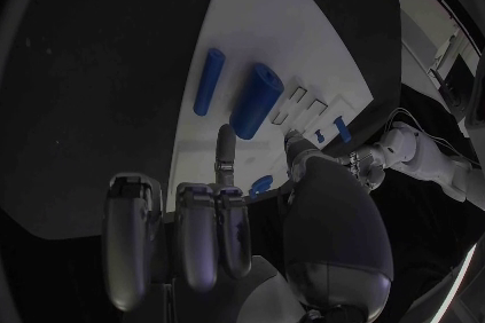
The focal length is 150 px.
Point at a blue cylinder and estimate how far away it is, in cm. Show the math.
Pixel: (214, 60)
Edge pixels: (197, 114), (218, 51)
Size in pixels = √((218 − 197)² + (114 − 51)²) = 66 px
Actual size ≈ 4.3 cm
Depth = focal length × actual size ÷ size in pixels = 150 × 4.3 ÷ 66 = 9.8 cm
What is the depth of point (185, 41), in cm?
8.2
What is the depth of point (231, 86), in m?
0.12
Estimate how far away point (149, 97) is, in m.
0.10
